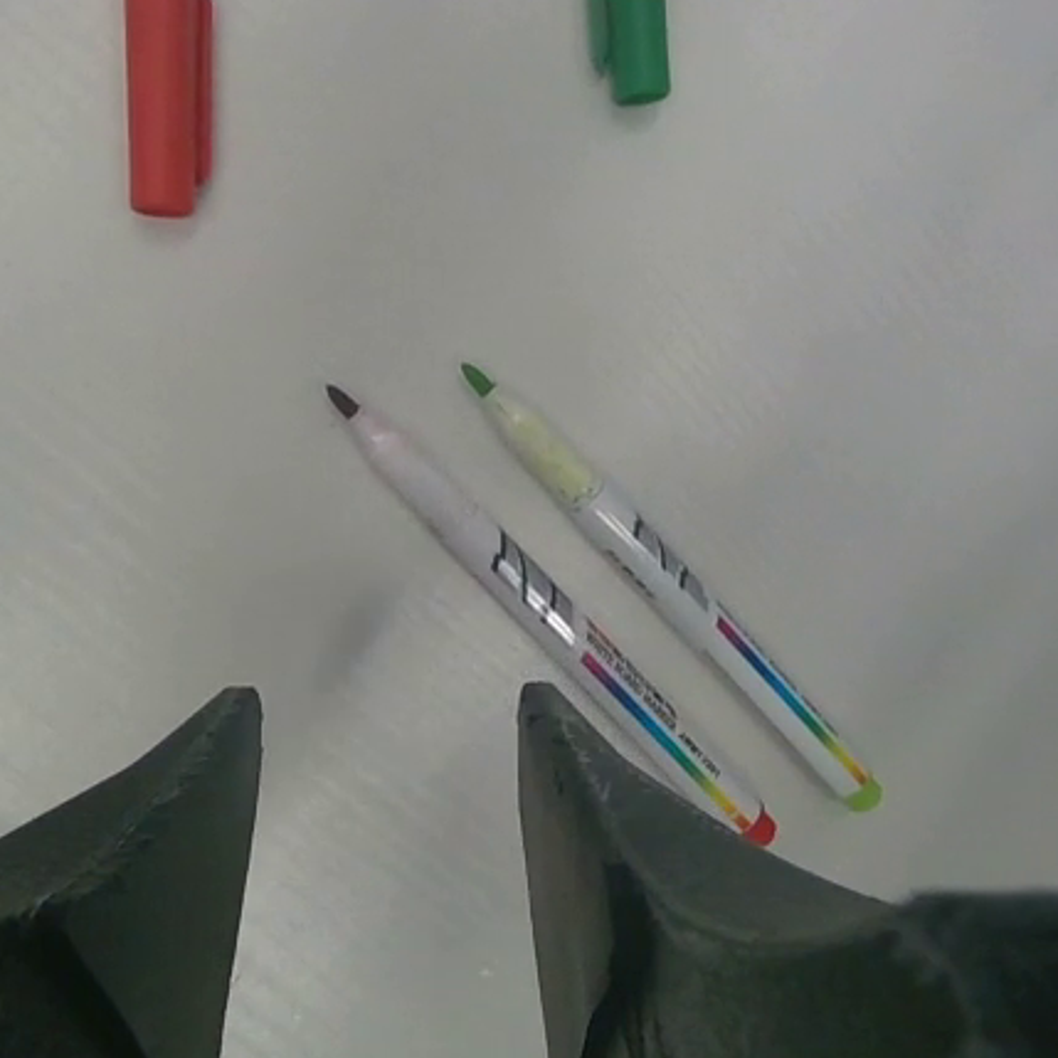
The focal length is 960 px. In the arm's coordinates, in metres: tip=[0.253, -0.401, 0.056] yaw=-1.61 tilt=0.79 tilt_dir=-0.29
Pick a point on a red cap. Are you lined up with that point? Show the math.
Red cap: at (168, 11)
Where the gripper would land if lowered straight down: (347, 657)
Offset right in the picture: about -0.032 m
Offset up in the picture: about 0.111 m
Picture right, in the arm's axes = (cos(yaw), sin(yaw)) = (cos(-1.61), sin(-1.61)) = (-0.039, -0.999)
Picture up, in the arm's axes = (-sin(yaw), cos(yaw)) = (0.999, -0.039)
Move = offset right * picture right + offset up * picture up = -0.032 * (-0.039, -0.999) + 0.111 * (0.999, -0.039) = (0.112, 0.028) m
Goal = tip + move = (0.253, -0.401) + (0.112, 0.028) = (0.365, -0.373) m
Length of the move = sqrt(0.112^2 + 0.028^2) = 0.115 m
Lined up (within 0.02 m)? 0.115 >= 0.02, so no
